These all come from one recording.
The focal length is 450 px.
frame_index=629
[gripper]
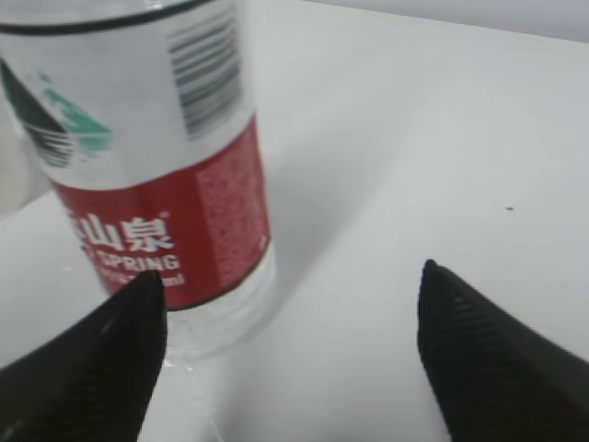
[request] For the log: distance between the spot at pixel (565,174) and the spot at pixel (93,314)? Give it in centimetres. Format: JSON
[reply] {"value_cm": 22.8}
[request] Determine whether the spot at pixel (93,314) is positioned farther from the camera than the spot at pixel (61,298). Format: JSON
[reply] {"value": false}
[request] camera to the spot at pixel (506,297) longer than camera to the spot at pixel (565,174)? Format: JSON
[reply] {"value": false}
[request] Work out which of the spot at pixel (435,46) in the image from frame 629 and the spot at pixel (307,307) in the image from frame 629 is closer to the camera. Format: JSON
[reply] {"value": "spot at pixel (307,307) in the image from frame 629"}
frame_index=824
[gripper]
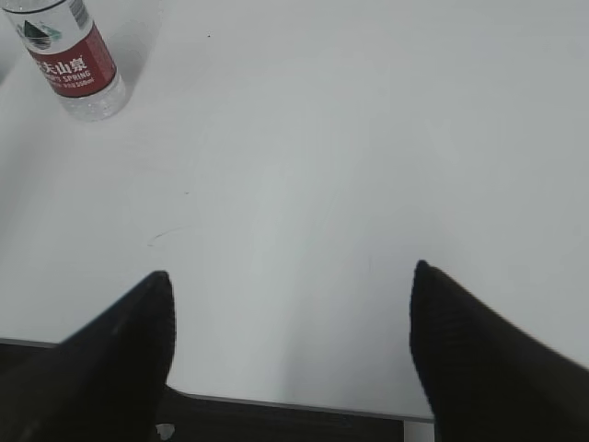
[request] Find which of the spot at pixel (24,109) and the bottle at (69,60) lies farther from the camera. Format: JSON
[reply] {"value": "spot at pixel (24,109)"}
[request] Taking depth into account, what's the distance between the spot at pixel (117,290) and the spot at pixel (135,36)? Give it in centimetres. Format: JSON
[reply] {"value_cm": 33.0}
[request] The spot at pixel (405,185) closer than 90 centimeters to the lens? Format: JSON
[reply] {"value": true}
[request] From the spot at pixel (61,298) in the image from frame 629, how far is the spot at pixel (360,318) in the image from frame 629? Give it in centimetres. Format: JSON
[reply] {"value_cm": 12.9}
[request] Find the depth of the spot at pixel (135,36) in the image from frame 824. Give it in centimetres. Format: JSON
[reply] {"value_cm": 54.2}
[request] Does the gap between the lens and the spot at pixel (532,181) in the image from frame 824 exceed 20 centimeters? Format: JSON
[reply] {"value": true}
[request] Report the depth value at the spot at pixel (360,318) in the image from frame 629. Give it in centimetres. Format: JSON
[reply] {"value_cm": 17.8}
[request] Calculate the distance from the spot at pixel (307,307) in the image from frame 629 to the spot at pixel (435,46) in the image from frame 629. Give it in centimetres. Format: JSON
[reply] {"value_cm": 26.1}
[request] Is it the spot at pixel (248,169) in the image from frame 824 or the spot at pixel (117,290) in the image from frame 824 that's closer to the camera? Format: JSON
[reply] {"value": "spot at pixel (117,290) in the image from frame 824"}
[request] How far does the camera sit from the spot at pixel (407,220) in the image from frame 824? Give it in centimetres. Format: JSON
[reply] {"value_cm": 37.7}
